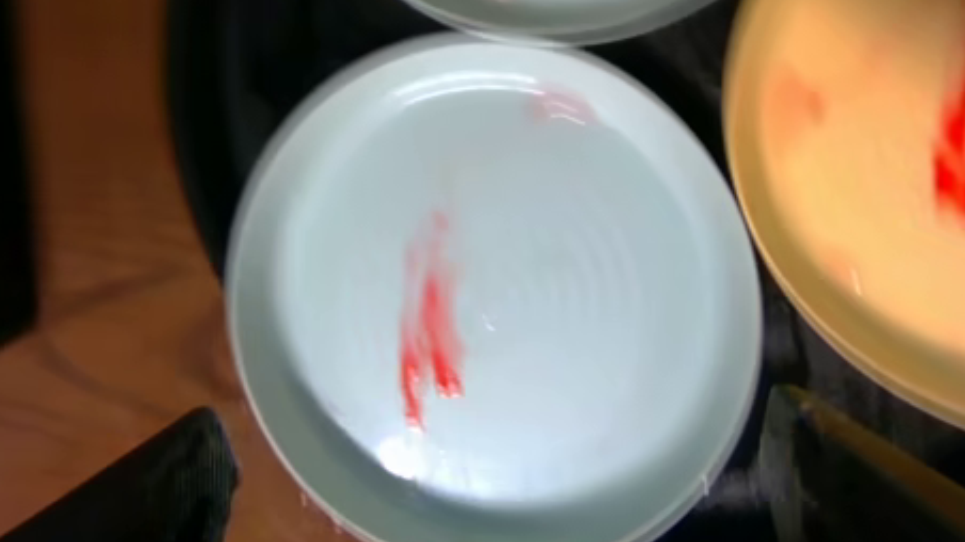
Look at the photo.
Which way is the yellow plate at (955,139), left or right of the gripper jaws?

right

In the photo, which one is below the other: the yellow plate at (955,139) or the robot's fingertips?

the robot's fingertips

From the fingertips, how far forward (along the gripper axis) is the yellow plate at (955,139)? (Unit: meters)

0.128

